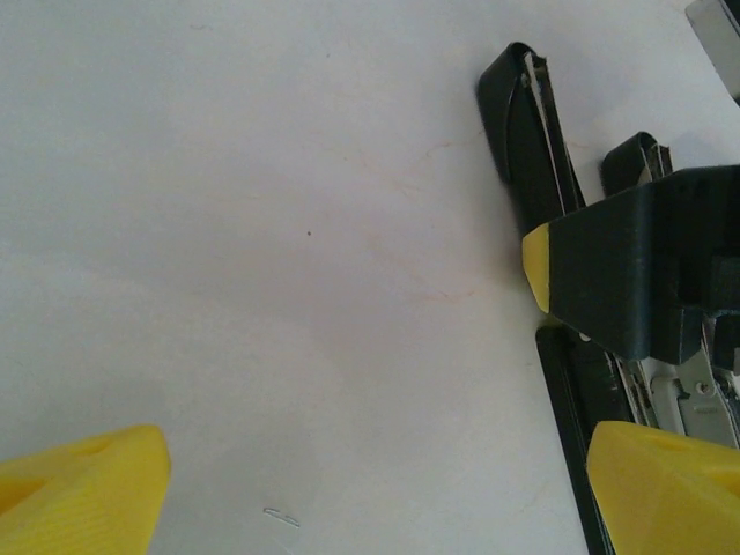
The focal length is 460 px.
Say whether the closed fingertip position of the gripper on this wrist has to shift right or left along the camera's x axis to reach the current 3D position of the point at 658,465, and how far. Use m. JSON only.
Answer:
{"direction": "right", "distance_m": 0.045}

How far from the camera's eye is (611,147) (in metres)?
0.285

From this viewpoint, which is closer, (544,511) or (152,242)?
(152,242)

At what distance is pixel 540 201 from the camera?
213mm

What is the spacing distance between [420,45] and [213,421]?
0.638ft

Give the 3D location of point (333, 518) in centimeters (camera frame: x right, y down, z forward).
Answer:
(-1.2, 7.8, 14.5)

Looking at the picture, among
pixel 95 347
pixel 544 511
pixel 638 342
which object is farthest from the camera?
pixel 544 511

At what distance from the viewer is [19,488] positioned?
72 mm

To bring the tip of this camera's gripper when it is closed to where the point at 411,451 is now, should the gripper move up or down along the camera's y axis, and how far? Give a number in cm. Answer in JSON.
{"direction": "down", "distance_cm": 2.9}

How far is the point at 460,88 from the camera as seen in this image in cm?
23.0

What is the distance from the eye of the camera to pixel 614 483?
0.085 metres

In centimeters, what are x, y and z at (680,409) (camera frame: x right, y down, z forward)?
(16.0, 6.9, 23.3)

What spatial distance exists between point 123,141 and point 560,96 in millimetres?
241

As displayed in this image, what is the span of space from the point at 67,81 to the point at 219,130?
0.153 ft

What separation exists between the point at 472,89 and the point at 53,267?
201mm

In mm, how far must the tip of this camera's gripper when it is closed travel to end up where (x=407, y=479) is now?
78

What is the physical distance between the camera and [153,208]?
0.471ft

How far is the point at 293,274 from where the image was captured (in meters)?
0.161

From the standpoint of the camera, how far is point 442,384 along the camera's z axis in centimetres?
17.8

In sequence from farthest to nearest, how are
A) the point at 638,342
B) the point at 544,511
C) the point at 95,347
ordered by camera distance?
the point at 544,511, the point at 638,342, the point at 95,347

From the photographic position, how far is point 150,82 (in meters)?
0.153

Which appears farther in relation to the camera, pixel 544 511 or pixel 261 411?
pixel 544 511

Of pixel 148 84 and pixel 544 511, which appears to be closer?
pixel 148 84

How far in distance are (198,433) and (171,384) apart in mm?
16

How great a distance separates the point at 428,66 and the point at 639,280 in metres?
0.143

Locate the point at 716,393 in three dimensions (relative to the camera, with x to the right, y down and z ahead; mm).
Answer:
(169, 57, 220)

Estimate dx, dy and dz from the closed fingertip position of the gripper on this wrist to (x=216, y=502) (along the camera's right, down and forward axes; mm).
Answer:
(-46, 31, 37)
